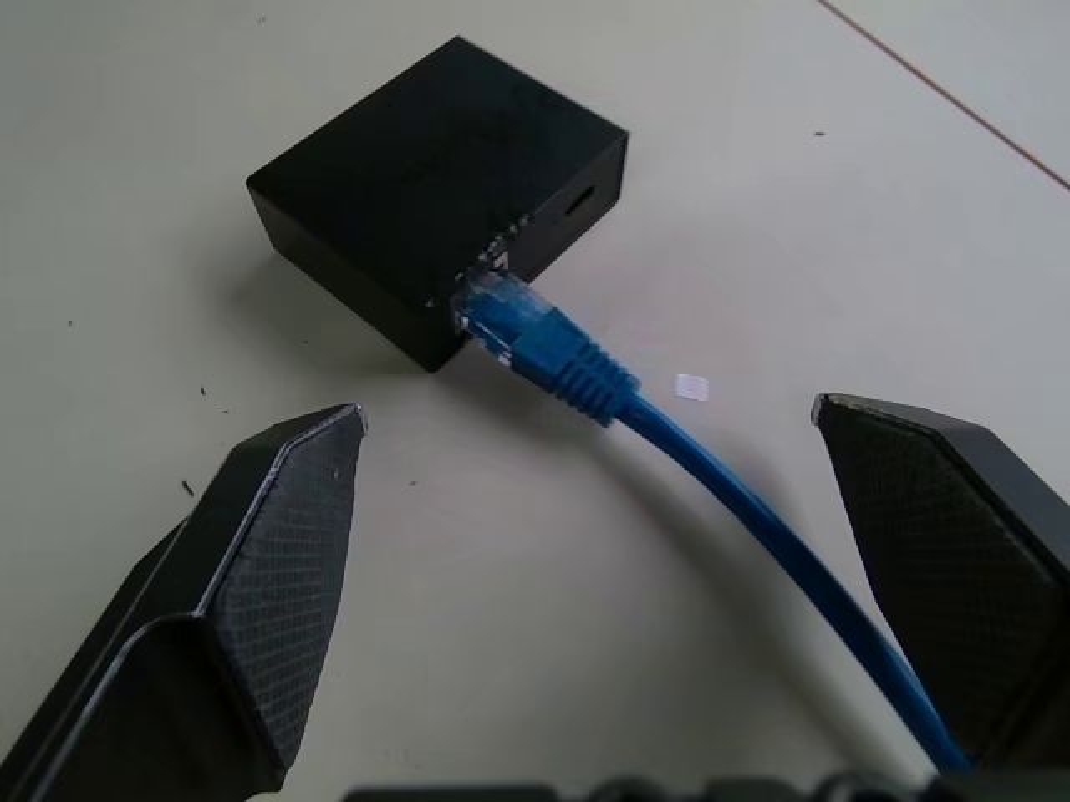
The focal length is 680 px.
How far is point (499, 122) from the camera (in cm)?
13.1
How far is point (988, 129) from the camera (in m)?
0.156
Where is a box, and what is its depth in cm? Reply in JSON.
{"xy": [462, 166], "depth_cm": 12.6}
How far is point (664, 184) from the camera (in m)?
0.146
